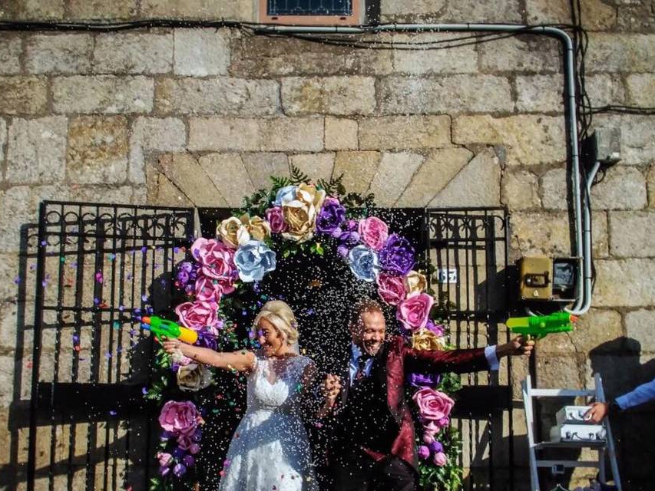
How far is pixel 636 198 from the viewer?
4.90 m

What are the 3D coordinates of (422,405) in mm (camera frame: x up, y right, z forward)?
(-882, 524, 4314)

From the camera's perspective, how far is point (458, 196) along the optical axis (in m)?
4.86

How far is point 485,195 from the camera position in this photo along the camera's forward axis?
487 centimetres

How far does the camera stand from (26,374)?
472 centimetres

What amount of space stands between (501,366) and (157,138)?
2553 mm

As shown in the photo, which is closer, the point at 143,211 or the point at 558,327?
the point at 558,327

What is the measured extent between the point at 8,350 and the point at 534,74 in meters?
3.70

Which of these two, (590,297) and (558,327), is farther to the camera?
(590,297)

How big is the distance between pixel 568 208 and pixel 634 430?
1385mm

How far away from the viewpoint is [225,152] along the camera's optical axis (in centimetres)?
491

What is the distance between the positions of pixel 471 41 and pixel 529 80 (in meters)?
0.45

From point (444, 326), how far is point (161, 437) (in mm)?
1773

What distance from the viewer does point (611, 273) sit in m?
4.81

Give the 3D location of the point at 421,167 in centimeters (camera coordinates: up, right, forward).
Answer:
(49, 59, 490)

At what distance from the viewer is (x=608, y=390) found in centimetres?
469

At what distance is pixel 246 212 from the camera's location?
471 centimetres

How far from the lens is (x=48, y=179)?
16.1 ft

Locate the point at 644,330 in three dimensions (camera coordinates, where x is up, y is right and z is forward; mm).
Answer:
(-514, 1920, 4749)

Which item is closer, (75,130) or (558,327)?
(558,327)

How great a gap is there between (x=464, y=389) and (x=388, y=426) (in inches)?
41.2
